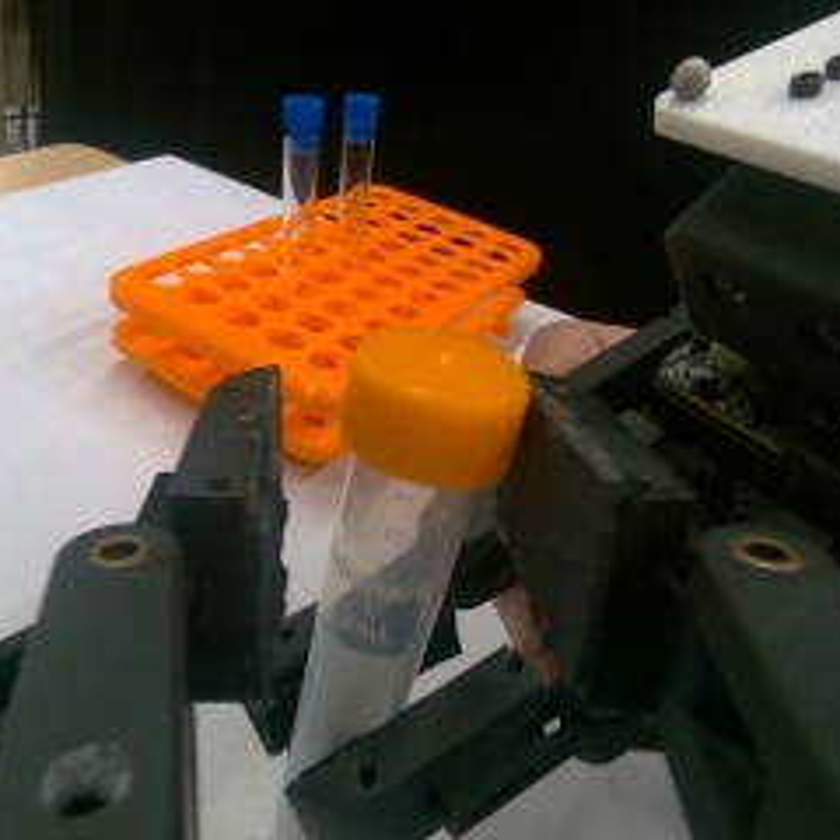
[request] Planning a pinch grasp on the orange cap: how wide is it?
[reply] 2.0 centimetres
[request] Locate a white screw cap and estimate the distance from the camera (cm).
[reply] I can't spot any white screw cap.
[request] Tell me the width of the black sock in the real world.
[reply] I can't spot any black sock.
